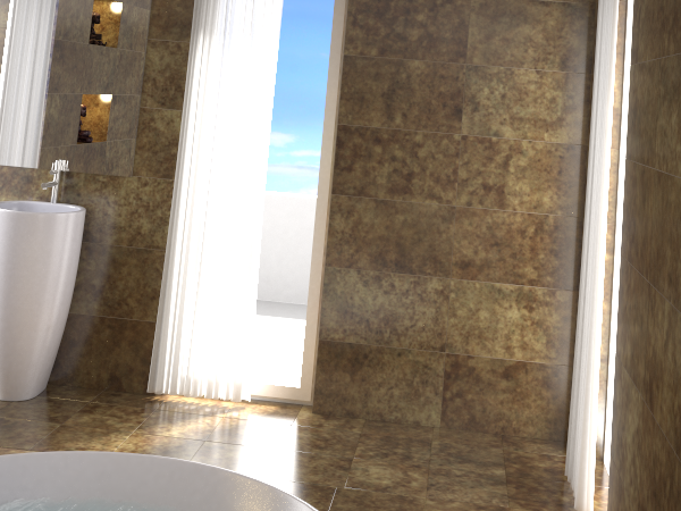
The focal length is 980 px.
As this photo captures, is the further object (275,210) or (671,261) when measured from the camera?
(275,210)

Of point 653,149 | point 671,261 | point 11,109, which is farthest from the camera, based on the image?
point 11,109

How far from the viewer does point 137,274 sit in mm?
5309

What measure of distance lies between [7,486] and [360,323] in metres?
1.90

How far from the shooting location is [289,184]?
21.0m

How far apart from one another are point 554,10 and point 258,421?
247 centimetres

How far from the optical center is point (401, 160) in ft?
16.6

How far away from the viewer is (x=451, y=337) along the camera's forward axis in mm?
5155

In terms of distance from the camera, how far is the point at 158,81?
16.9ft

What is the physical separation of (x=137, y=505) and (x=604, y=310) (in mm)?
2253

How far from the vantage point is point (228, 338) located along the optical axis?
17.3 ft

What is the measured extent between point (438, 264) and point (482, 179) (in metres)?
0.47

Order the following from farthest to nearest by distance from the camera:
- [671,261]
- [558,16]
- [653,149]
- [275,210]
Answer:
[275,210], [558,16], [653,149], [671,261]

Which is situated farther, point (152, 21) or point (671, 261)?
point (152, 21)

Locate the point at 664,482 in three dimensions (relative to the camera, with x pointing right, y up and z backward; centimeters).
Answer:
(90, -60, -295)

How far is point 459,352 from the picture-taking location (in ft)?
16.9

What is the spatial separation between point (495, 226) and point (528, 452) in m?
1.03

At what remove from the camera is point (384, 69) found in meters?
5.00

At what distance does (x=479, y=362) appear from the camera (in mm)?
5152

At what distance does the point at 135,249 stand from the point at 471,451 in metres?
1.93

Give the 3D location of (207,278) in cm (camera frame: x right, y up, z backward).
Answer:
(-67, -10, -523)

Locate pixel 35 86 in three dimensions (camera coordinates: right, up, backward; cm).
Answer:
(-162, 87, -523)

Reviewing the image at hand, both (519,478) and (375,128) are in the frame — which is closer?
(519,478)
